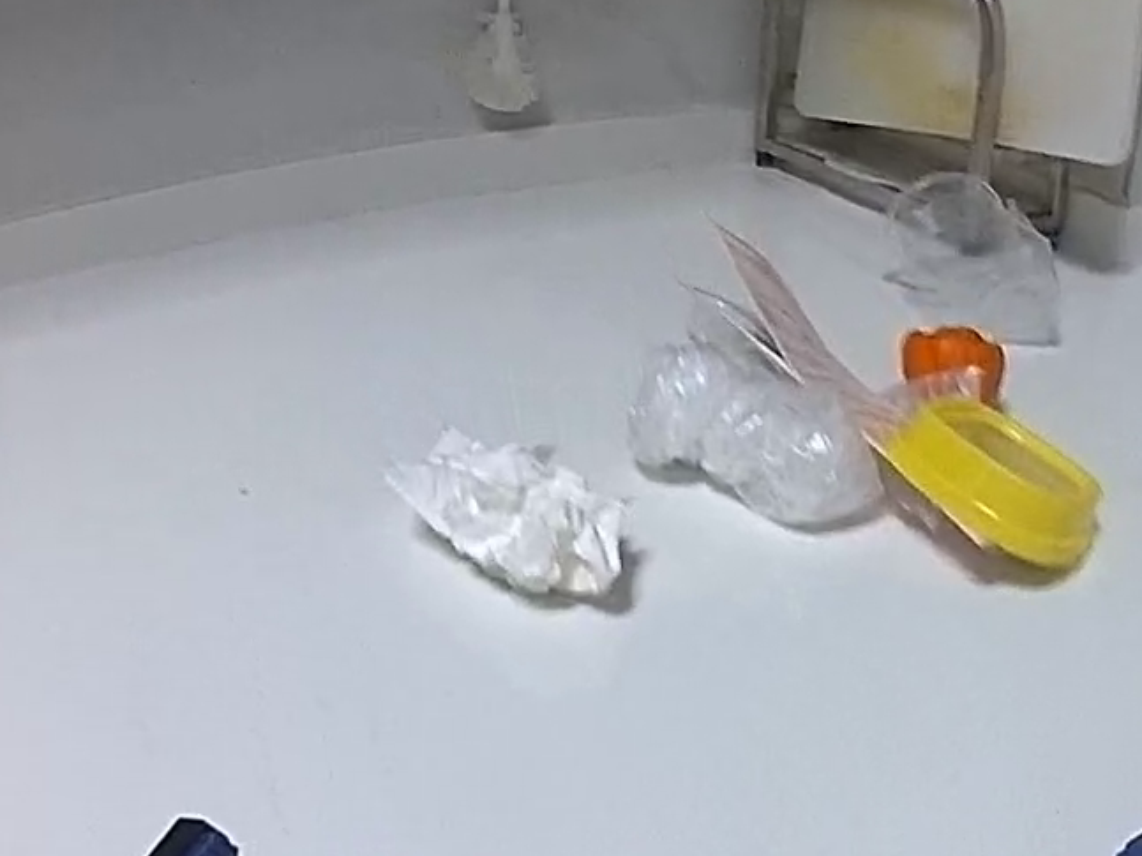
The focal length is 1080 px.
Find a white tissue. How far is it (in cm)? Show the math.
Pixel: (516, 512)
Edges: (477, 567), (549, 456)
Span in the image = √((549 − 477)² + (567 − 456)²) = 132 px
Real span ≈ 3.8 cm
Depth = focal length × real span ÷ span in the image = 1080 × 3.8 ÷ 132 = 31.1 cm
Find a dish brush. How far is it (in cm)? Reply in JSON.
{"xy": [496, 66], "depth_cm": 62.1}
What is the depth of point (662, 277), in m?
0.545
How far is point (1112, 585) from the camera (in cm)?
33.2
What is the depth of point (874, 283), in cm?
55.2
